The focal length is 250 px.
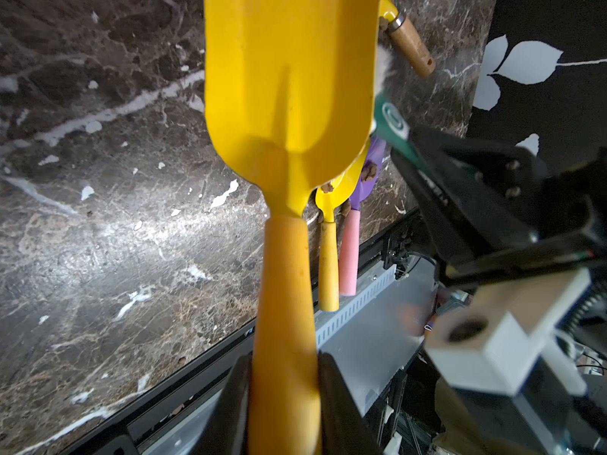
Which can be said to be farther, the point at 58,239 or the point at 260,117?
the point at 58,239

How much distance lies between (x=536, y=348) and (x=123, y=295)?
232 mm

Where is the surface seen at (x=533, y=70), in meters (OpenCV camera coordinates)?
(0.478, -0.309, 0.577)

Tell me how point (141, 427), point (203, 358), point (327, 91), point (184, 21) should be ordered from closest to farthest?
point (141, 427) < point (327, 91) < point (184, 21) < point (203, 358)

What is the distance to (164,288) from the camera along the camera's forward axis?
7.58 inches

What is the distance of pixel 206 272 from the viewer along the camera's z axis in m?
0.217

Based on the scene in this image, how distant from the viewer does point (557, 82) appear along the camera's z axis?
1.843 feet

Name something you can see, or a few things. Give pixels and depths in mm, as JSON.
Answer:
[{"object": "yellow hand trowel", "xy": [288, 79], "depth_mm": 107}]

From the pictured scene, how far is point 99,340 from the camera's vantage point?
167 mm

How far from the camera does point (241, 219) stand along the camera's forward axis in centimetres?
22.7

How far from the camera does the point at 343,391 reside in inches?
2.90

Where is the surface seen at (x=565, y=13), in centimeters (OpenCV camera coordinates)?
(49.1, -37.9, 52.4)

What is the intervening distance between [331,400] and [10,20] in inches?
7.67

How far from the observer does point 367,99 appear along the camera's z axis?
0.104m

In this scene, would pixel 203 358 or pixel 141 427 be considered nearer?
pixel 141 427

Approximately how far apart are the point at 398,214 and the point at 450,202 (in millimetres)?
322

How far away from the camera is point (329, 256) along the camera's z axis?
12.19 inches

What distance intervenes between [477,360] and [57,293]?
22.4cm
